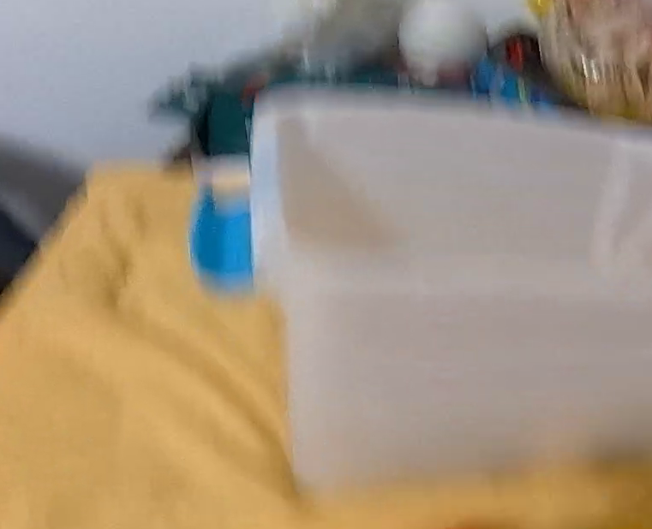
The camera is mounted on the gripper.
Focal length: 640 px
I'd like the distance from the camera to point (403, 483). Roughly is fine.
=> 27 cm.
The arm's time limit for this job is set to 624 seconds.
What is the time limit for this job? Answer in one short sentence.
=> The time limit is 624 seconds.
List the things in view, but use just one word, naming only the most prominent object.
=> Container
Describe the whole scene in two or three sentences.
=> A whitish plastic container with a blue part on its left side sits on a rumpled yellow cloth. Behind it is a blurry jumble of colourful items against a pale wall. The whole picture is blurred.
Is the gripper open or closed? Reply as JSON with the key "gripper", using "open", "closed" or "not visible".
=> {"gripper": "not visible"}
